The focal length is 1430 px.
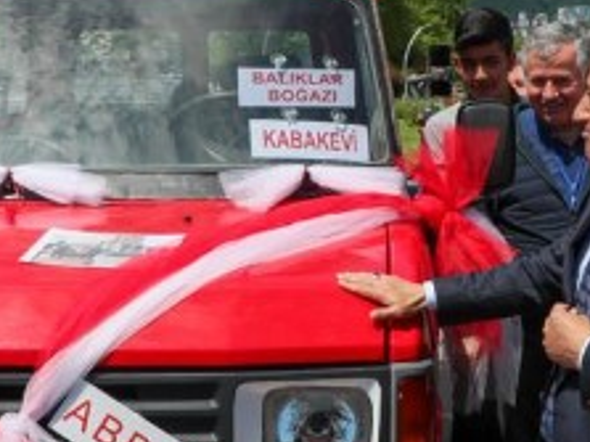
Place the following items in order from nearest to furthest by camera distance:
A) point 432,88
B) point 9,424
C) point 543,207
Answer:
1. point 9,424
2. point 543,207
3. point 432,88

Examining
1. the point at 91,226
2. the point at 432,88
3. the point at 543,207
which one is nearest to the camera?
the point at 91,226

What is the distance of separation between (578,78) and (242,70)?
1.22m

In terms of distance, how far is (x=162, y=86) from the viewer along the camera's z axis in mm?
4282

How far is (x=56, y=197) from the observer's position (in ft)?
13.0

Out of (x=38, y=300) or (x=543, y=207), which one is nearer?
(x=38, y=300)

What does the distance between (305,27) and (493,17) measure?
161 cm

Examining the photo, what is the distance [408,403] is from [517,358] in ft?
5.27

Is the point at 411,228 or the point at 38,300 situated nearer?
the point at 38,300

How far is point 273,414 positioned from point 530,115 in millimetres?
2355

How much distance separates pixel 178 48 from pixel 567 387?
1.83m

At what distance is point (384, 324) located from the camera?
124 inches

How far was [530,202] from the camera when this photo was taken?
5041mm

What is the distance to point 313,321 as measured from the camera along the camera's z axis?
3.12 m

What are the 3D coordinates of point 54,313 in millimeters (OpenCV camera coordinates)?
(-519, 200, 3090)

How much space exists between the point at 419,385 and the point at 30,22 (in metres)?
1.91

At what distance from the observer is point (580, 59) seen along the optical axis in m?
4.87

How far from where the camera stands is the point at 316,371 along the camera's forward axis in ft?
10.1

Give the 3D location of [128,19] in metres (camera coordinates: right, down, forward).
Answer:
(-0.51, -0.62, 4.42)

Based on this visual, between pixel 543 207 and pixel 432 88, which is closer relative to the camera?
pixel 543 207

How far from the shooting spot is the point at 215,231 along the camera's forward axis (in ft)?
11.5

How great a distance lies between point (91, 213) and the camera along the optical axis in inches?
152

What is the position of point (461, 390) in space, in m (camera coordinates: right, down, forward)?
(0.54, 0.55, 4.60)
